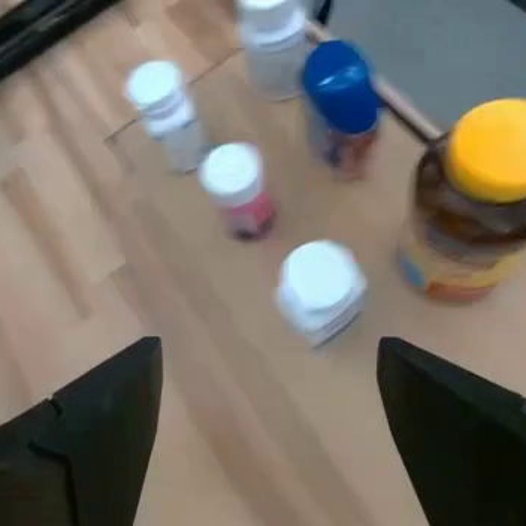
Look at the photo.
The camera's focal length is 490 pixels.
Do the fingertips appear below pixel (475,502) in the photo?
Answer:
No
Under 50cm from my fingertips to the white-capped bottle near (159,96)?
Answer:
Yes
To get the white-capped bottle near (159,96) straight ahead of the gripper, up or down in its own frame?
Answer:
up
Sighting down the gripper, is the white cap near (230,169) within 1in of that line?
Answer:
Yes
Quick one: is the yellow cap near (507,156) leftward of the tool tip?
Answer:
No
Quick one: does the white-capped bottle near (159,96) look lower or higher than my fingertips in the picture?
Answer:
Higher
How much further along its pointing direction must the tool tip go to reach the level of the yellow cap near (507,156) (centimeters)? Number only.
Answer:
12.4
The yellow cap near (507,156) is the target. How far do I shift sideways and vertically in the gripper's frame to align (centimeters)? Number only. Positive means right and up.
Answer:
[11.3, 2.8]
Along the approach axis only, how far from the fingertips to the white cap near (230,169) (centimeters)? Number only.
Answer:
22.0
